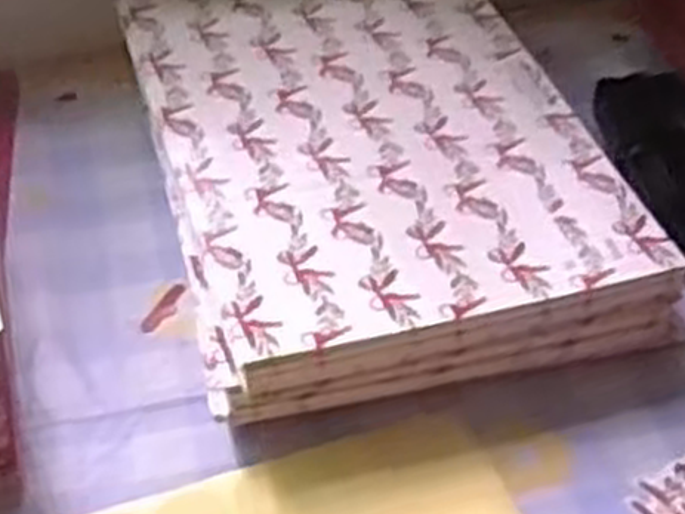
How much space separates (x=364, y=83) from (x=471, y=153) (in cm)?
6.7

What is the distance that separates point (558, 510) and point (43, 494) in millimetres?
182

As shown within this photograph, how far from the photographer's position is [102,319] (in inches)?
18.91

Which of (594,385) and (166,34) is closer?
(594,385)

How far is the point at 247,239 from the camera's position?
1.497 feet

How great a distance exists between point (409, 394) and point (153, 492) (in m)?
0.10

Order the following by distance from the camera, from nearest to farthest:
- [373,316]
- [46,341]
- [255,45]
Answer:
[373,316]
[46,341]
[255,45]

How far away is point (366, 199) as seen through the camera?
1.562ft

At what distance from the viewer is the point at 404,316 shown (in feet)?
1.40

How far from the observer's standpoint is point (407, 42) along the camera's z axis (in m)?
0.56

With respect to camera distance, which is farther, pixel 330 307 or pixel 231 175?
pixel 231 175

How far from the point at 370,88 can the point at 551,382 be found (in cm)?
16.5

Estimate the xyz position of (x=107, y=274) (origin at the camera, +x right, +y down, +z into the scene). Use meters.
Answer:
(-0.099, 0.008, 0.498)

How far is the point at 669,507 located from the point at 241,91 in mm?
256

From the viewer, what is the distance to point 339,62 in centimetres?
54.8

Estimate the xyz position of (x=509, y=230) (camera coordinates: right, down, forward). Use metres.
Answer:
(0.066, -0.010, 0.463)

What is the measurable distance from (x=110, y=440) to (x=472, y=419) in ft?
0.44

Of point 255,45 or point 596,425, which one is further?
point 255,45

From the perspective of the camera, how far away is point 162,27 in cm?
56.8

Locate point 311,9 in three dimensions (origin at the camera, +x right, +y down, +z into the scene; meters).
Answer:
(-0.015, -0.121, 0.582)

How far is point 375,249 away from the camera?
0.46 metres

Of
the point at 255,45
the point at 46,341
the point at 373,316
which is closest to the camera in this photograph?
the point at 373,316

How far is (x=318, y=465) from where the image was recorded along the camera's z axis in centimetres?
42.5
